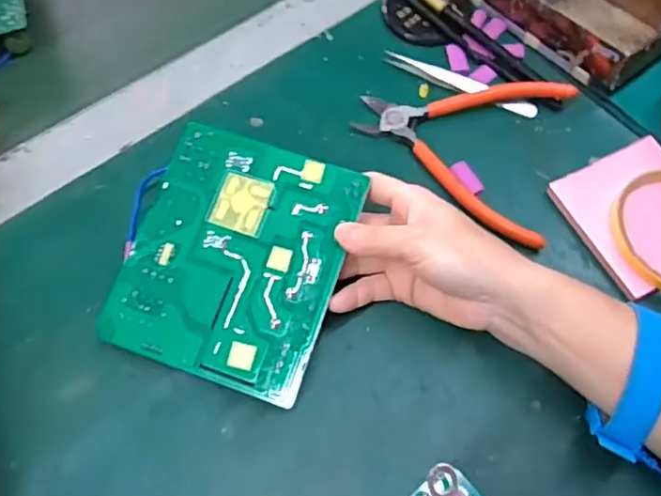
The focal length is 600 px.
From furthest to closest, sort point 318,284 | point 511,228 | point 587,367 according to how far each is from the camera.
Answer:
1. point 511,228
2. point 318,284
3. point 587,367

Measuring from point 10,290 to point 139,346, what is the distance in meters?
0.092

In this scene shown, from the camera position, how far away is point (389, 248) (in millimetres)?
312

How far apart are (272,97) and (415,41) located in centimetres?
11.9

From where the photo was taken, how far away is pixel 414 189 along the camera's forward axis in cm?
33.3

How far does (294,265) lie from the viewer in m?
0.332

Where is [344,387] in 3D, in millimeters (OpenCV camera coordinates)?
(8, 74, 336)

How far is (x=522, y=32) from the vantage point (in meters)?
0.432

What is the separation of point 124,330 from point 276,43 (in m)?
0.236

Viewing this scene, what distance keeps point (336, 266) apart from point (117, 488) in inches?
6.06

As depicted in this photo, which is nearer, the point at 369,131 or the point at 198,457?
the point at 198,457

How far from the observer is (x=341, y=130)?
0.407m

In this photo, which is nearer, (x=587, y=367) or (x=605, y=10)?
(x=587, y=367)

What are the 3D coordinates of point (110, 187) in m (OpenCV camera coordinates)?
(-0.139, -0.040, 0.384)

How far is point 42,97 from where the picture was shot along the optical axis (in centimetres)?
44.4

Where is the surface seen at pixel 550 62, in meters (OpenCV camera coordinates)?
(0.161, -0.136, 0.421)

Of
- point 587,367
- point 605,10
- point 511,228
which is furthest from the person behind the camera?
point 605,10

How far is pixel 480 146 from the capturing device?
401 millimetres

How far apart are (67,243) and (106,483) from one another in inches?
5.46

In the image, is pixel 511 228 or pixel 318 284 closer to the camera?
pixel 318 284

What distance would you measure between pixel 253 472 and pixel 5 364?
146 mm

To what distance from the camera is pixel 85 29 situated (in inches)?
18.52

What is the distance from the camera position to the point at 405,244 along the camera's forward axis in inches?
12.12
